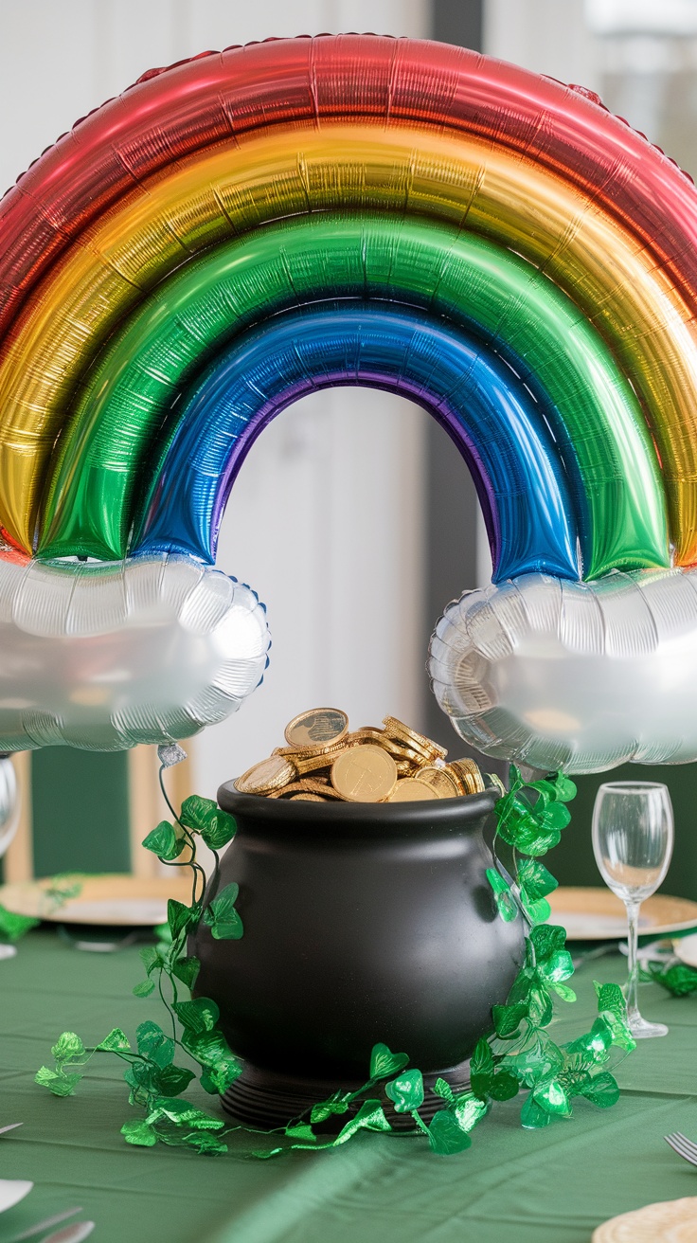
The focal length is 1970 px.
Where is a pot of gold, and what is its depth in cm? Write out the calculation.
Pixel: (354, 913)
Edge pixels: (325, 1096), (387, 720)
Apparent size = sqrt((387 - 325)^2 + (1096 - 720)^2) = 381 px
Actual size: about 25.2 cm
Distance from the camera = focal length * actual size / apparent size = 1970 * 25.2 / 381 = 130.3 cm
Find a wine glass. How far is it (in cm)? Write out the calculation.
Pixel: (633, 863)
Edge pixels: (630, 781), (640, 1036)
Apparent size = sqrt((640 - 630)^2 + (1036 - 781)^2) = 255 px
Actual size: about 21.0 cm
Distance from the camera = focal length * actual size / apparent size = 1970 * 21.0 / 255 = 162.2 cm
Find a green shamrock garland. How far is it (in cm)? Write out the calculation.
Pixel: (389, 1071)
Edge pixels: (61, 1035), (617, 986)
Apparent size = sqrt((617 - 61)^2 + (1035 - 986)^2) = 558 px
Actual size: about 38.1 cm
Distance from the camera = focal length * actual size / apparent size = 1970 * 38.1 / 558 = 134.5 cm
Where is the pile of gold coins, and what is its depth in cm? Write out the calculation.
Pixel: (359, 765)
Edge pixels: (238, 777), (478, 769)
Apparent size = sqrt((478 - 238)^2 + (777 - 769)^2) = 240 px
Actual size: about 16.5 cm
Distance from the camera = focal length * actual size / apparent size = 1970 * 16.5 / 240 = 135.4 cm
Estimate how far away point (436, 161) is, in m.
1.344
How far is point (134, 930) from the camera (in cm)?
186.9
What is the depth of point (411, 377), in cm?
140.6
